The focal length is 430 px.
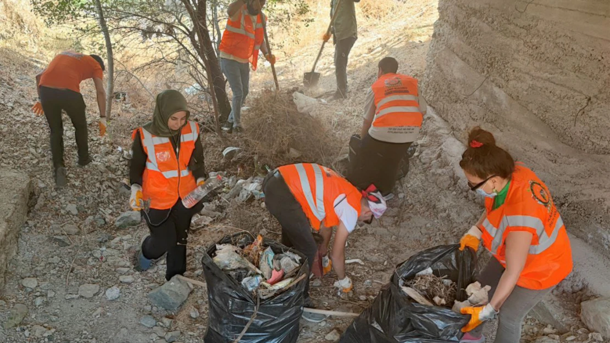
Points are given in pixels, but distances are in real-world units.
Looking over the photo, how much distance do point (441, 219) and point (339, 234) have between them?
1.22 m

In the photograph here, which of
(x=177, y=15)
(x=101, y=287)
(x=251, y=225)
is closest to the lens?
(x=101, y=287)

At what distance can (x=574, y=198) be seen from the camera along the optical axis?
252 centimetres

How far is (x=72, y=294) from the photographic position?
263 cm

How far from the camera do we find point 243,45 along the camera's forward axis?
4.23 metres

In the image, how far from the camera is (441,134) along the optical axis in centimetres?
372

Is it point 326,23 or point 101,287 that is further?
point 326,23

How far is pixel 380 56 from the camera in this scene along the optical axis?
21.4ft

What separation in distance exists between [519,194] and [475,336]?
2.65 ft

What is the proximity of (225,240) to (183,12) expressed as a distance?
2905 millimetres

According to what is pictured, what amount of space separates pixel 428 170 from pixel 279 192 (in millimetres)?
1703

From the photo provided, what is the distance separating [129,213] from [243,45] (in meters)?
1.96

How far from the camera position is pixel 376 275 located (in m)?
2.93

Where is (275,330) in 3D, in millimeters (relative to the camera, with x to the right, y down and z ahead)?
(-147, 782, 2090)

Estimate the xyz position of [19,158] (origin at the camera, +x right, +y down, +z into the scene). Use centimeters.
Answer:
(-243, -11, 362)

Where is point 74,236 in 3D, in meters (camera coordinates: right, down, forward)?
(-1.70, 0.48, 3.15)

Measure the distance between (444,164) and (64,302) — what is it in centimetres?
289

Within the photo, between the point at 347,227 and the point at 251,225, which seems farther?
the point at 251,225

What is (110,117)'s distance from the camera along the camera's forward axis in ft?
16.8

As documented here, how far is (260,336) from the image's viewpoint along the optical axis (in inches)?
82.0

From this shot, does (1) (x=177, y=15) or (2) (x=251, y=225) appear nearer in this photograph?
(2) (x=251, y=225)

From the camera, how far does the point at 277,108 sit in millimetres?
4102

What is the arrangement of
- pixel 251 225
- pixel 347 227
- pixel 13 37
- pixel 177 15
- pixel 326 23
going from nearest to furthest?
pixel 347 227 → pixel 251 225 → pixel 177 15 → pixel 13 37 → pixel 326 23
